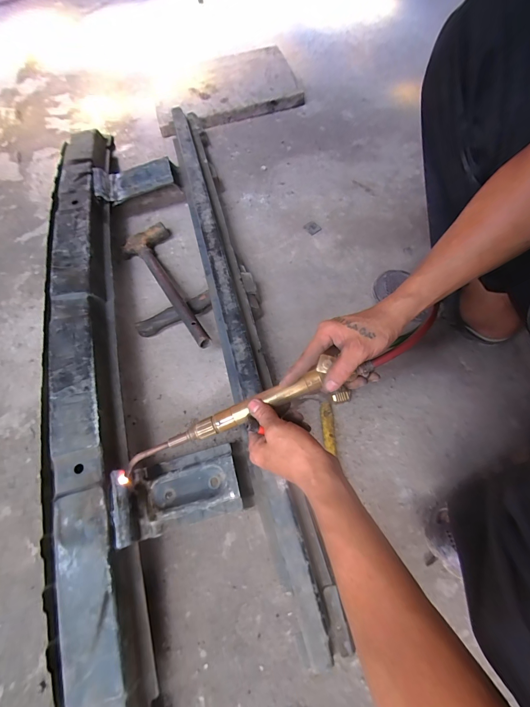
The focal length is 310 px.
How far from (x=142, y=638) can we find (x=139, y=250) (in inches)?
26.87

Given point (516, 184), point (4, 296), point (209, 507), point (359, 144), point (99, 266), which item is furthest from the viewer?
point (359, 144)

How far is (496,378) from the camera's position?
577 mm

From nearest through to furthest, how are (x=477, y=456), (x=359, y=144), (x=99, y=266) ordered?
(x=477, y=456) → (x=99, y=266) → (x=359, y=144)

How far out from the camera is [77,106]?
991mm

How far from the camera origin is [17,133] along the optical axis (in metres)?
0.93

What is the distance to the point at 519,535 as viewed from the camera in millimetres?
212

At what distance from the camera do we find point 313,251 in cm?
71.6

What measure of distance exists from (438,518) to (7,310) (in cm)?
90.9

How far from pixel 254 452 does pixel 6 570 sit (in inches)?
18.41

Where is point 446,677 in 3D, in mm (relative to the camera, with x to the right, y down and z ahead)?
(105, 187, 181)

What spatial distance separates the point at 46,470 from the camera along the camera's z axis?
47.1 cm

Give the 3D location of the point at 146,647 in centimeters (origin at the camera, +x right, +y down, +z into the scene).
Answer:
(-15.4, 38.1, 40.6)

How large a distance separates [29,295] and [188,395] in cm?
44.7

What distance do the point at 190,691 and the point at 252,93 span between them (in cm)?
134.1

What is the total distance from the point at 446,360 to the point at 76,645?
0.70 metres

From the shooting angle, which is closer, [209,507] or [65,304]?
[209,507]

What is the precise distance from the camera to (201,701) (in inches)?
16.31

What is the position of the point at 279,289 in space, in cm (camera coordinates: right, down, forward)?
(3.2, -14.1, 68.5)

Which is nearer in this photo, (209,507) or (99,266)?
(209,507)

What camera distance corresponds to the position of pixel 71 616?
1.274 ft

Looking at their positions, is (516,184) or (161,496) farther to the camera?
(161,496)

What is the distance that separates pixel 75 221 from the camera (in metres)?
0.64
